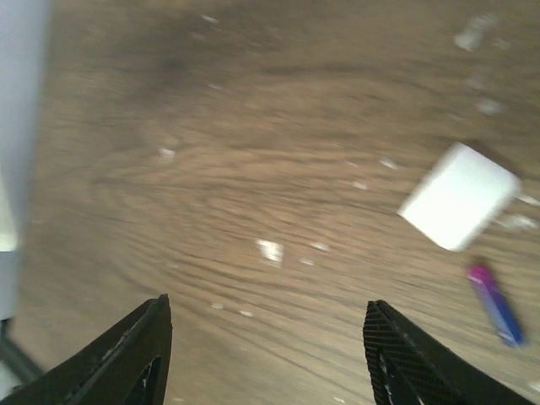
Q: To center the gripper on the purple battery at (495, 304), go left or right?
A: right
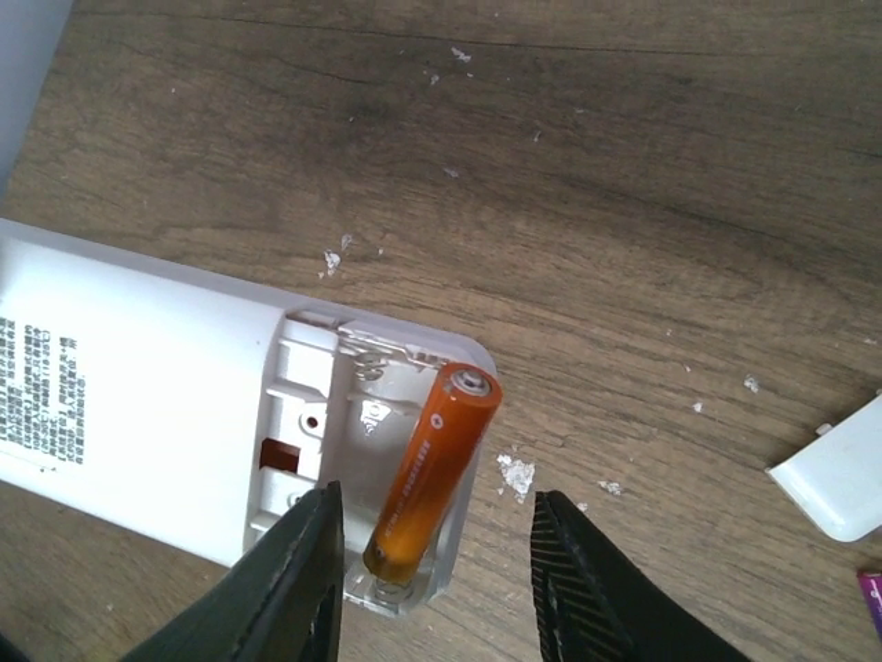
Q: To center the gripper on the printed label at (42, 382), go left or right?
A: left
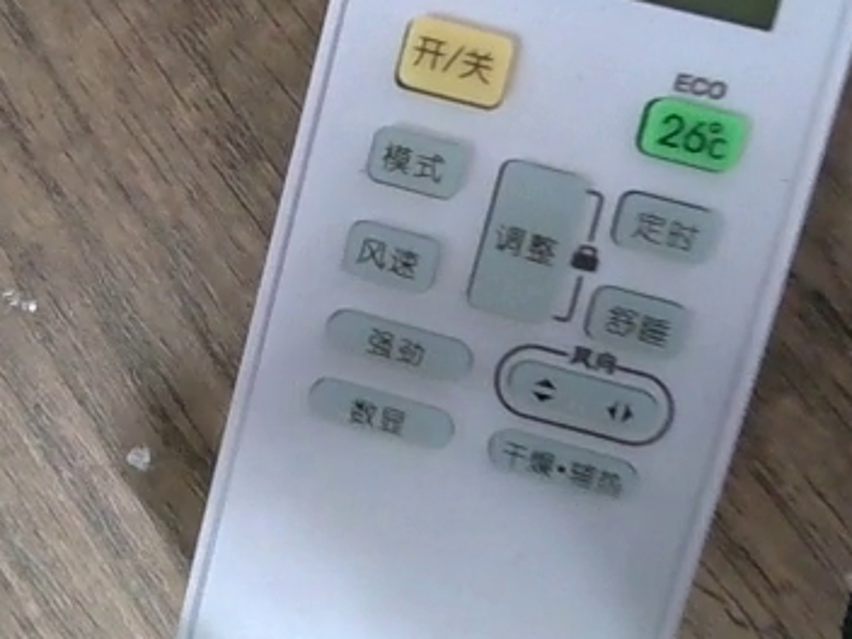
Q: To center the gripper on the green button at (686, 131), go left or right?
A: right
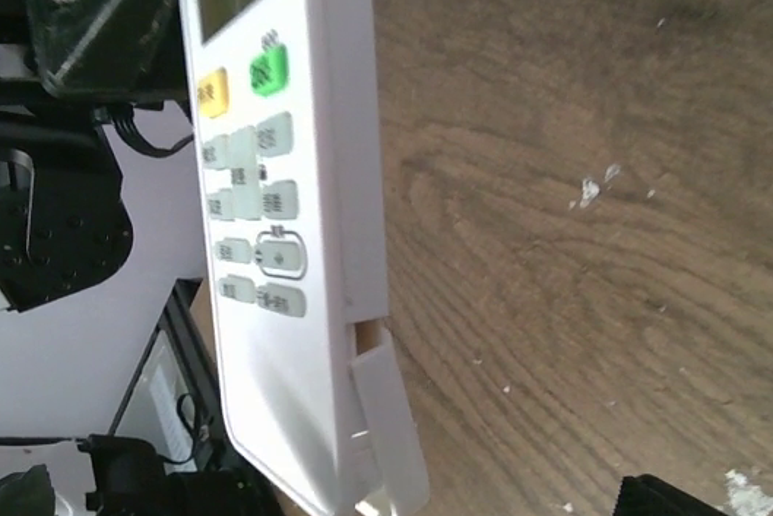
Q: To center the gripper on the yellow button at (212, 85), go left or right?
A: left
